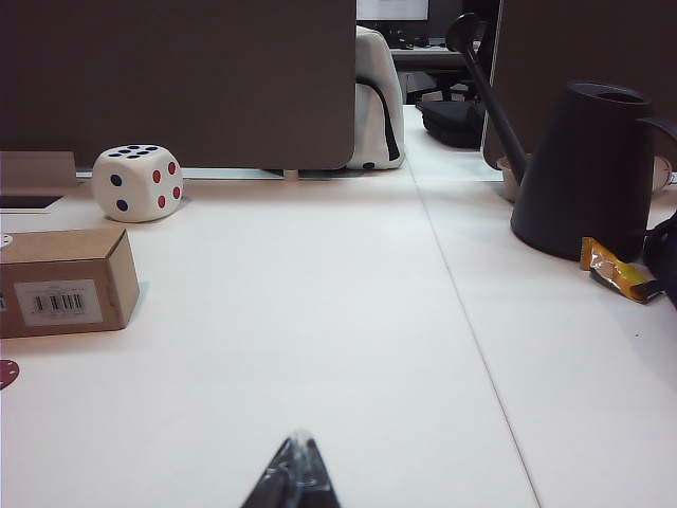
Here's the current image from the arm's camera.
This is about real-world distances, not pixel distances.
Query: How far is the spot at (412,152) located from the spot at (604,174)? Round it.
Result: 47 cm
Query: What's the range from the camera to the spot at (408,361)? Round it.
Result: 37 cm
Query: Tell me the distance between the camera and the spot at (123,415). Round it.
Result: 32 cm
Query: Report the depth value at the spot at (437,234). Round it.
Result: 58 cm
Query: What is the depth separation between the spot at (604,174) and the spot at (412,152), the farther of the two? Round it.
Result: 44 cm
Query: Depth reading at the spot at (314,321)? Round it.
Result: 42 cm
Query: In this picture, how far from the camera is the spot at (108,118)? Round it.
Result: 72 cm
